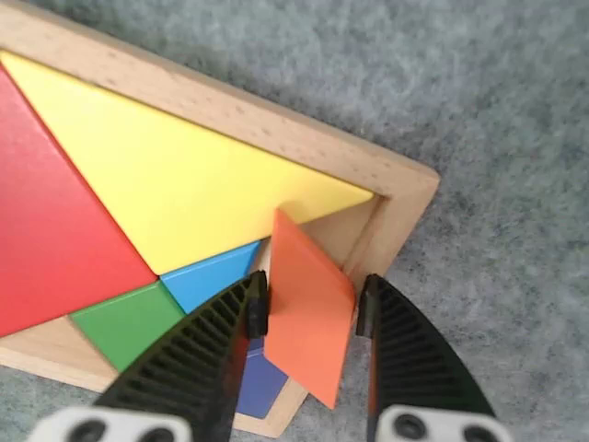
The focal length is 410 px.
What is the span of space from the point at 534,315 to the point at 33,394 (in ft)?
0.636

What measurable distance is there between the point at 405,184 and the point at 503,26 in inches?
1.71

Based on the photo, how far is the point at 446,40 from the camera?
3.96 inches

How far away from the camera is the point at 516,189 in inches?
4.68

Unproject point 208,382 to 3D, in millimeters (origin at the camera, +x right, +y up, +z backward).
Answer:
(-19, -33, -85)

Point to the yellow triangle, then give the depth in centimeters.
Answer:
(184, 184), 11.0 centimeters

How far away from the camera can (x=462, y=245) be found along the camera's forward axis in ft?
0.420

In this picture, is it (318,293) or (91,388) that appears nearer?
(318,293)

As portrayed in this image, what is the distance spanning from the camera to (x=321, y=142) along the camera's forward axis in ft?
0.340

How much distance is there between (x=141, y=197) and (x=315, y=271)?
5.1cm

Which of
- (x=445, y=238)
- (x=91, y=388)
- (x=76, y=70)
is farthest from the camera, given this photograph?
(x=91, y=388)

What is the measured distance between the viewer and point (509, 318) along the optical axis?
0.463 feet

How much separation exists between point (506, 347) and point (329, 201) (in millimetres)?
90

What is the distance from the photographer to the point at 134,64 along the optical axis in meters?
0.096

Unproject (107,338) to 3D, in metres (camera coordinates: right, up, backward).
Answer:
(-0.065, -0.038, -0.137)

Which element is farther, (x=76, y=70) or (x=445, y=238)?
(x=445, y=238)

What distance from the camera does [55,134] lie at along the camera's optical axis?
104mm

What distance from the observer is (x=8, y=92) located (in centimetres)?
9.9
